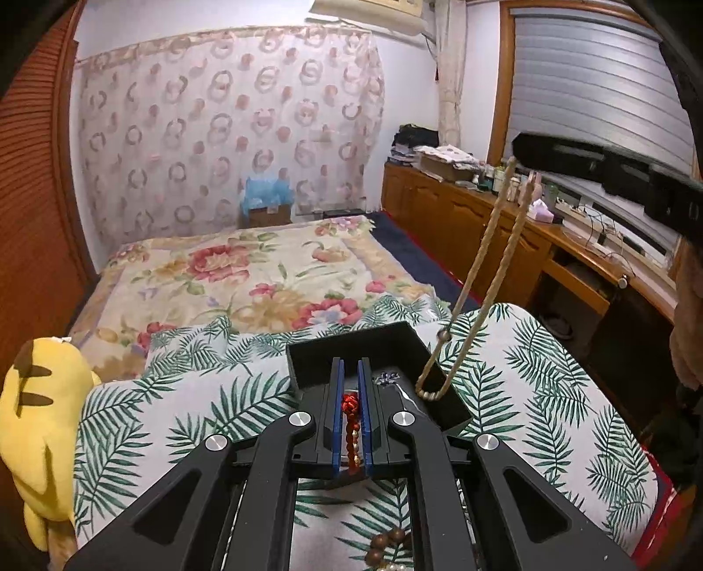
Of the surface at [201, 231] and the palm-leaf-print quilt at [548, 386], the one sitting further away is the surface at [201, 231].
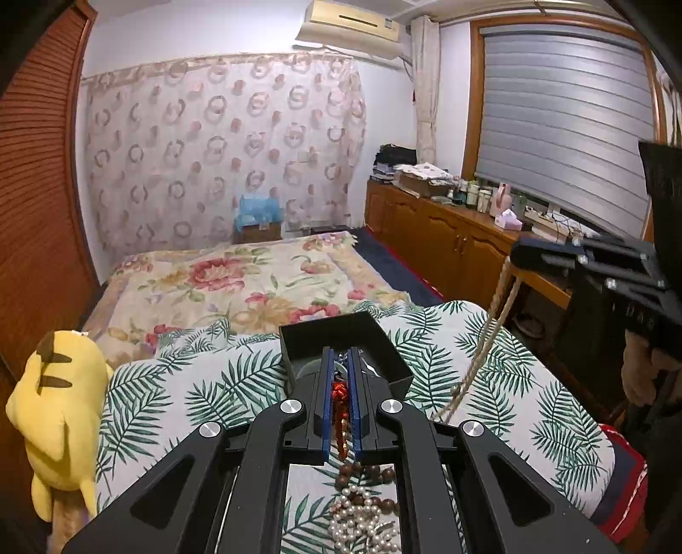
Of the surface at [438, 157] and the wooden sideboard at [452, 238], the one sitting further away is the surface at [438, 157].
